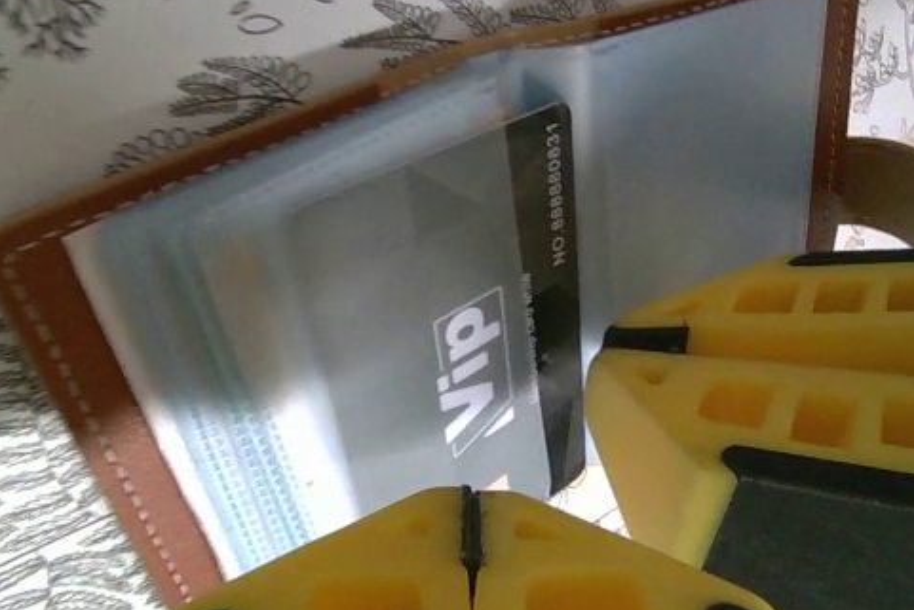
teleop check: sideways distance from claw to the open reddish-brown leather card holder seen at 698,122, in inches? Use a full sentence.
Lining my fingers up with the open reddish-brown leather card holder seen at 698,122 takes a sideways move of 1.8 inches to the right.
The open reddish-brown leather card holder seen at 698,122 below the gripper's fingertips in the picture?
No.
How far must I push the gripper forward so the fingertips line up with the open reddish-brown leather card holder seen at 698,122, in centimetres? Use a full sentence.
To be level with the open reddish-brown leather card holder seen at 698,122, the gripper must still advance 7.1 centimetres.
